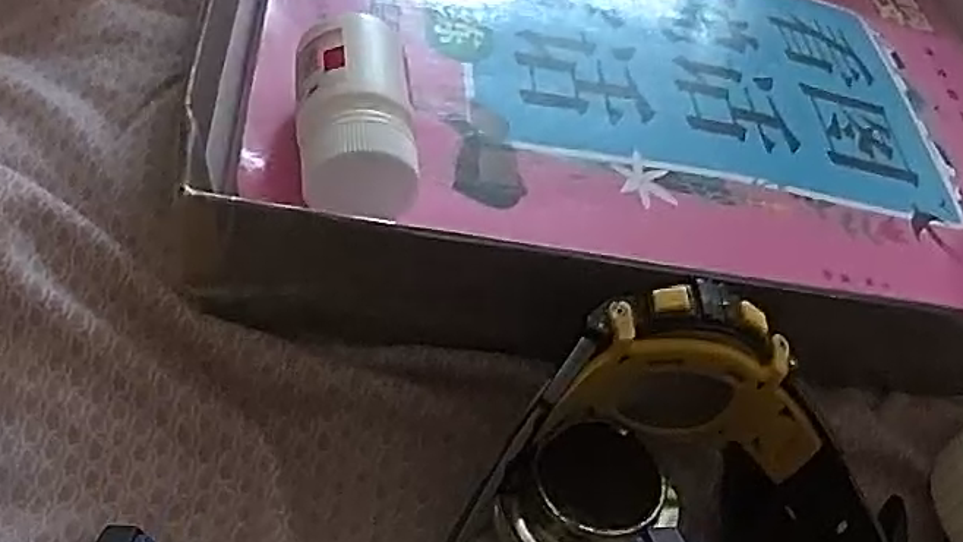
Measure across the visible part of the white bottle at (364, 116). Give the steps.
True span ≈ 2.6 cm
Opposite edges: (294, 124), (412, 112)
Apparent span = √((412 - 294)² + (124 - 112)²) = 119 px
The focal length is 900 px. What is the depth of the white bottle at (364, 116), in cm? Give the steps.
Depth = focal length × true span / apparent span = 900 × 2.6 / 119 = 19.7 cm
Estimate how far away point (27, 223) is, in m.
0.180
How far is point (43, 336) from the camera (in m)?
0.173
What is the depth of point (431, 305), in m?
0.184
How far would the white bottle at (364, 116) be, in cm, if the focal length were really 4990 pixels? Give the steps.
Depth = focal length × true span / apparent span = 4990 × 2.6 / 119 = 109.0 cm
